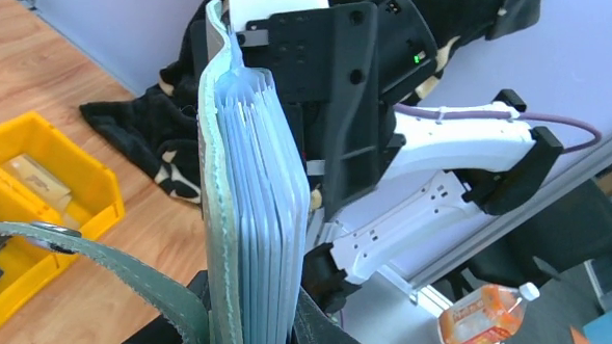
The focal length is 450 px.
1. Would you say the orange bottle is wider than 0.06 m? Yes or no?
Yes.
